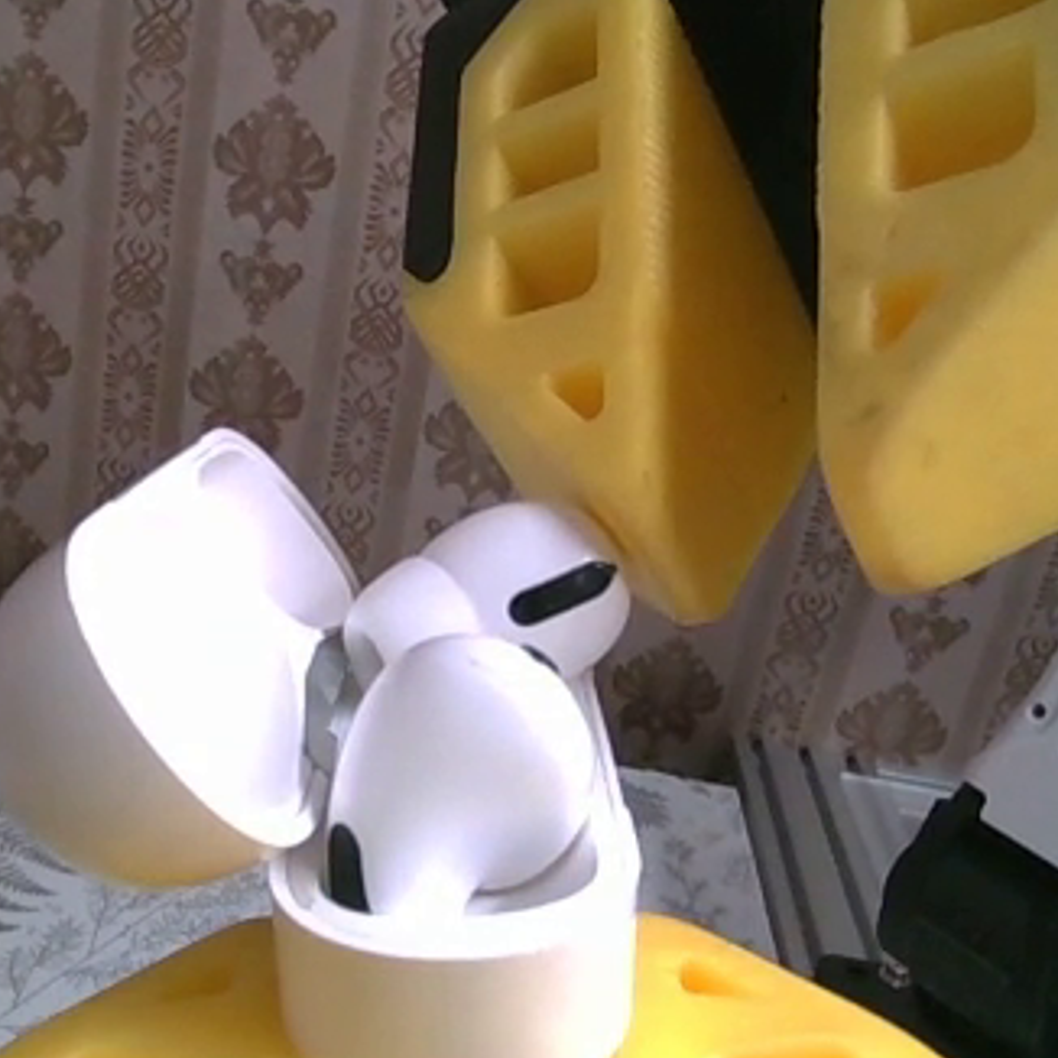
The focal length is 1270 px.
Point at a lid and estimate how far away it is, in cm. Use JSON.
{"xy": [141, 699], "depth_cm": 6.3}
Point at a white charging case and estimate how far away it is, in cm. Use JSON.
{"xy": [465, 1056], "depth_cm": 6.5}
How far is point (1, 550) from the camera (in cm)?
79.9
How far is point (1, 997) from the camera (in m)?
0.49
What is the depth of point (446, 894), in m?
0.07
